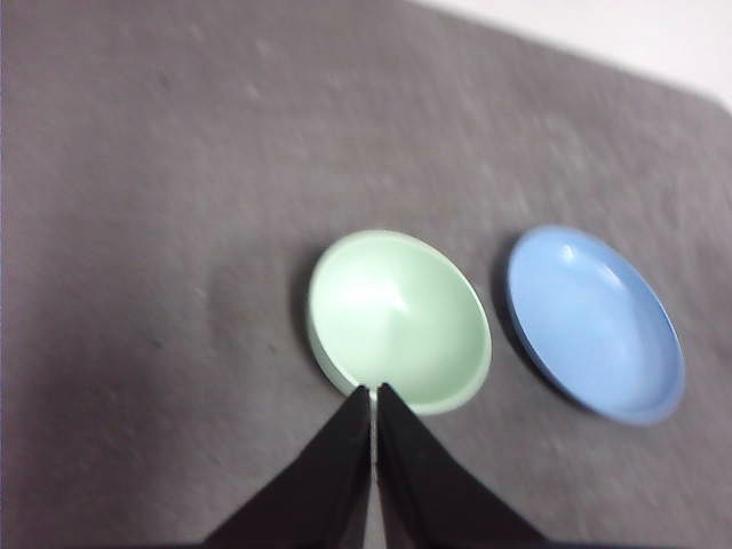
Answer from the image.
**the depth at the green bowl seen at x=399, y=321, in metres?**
0.405 metres

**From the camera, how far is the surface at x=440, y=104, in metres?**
0.605 metres

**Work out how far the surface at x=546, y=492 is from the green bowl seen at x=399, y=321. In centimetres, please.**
16.8 centimetres

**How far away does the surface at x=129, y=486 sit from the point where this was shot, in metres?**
0.281 metres

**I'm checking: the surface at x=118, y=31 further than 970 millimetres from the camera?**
No

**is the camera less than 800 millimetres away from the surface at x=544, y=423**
Yes

